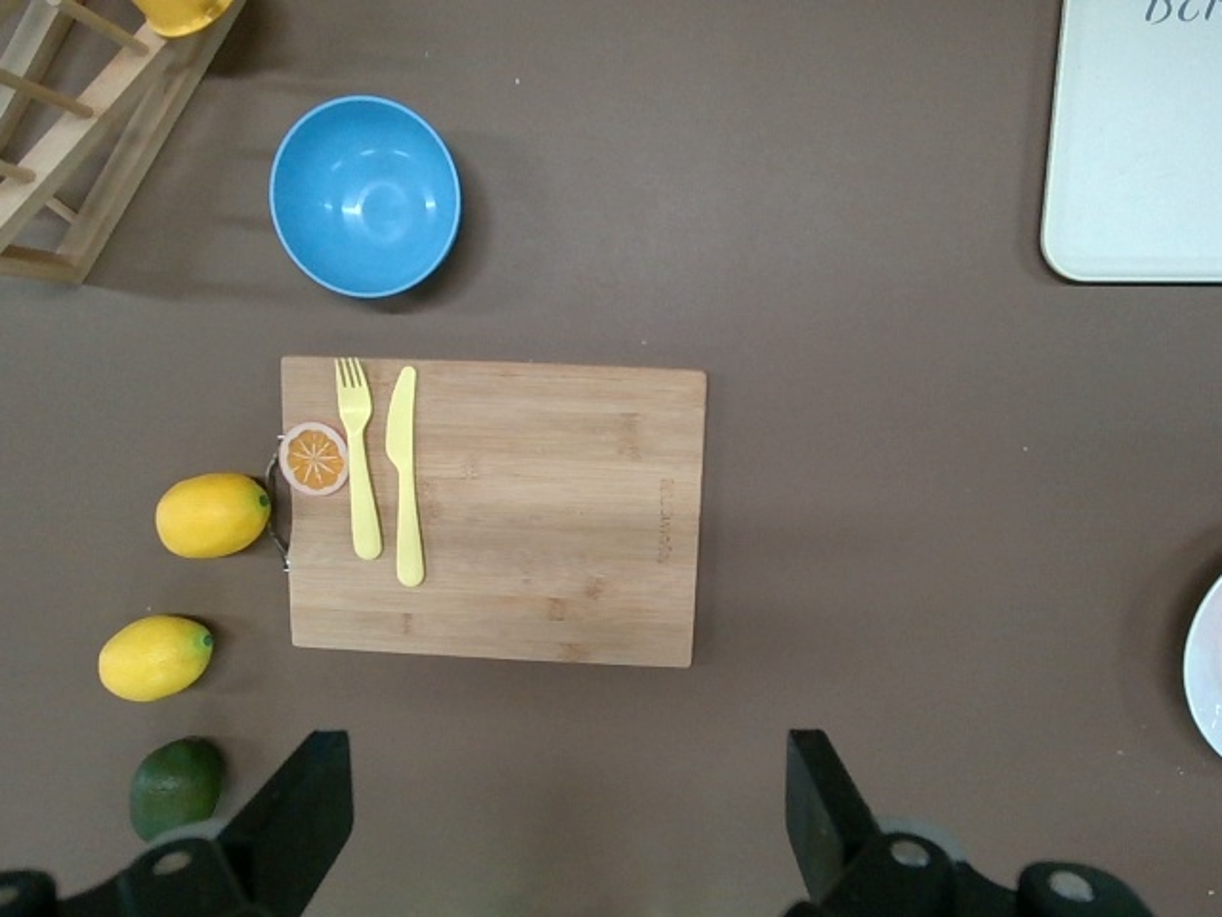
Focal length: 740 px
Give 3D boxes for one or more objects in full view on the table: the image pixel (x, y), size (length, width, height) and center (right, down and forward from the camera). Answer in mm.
blue bowl: [365, 193], [131, 125, 49], [-174, -186, 541] mm
yellow lemon: [220, 514], [75, 61, 61], [-299, 40, 574] mm
yellow lemon: [153, 658], [73, 61, 62], [-356, 154, 593] mm

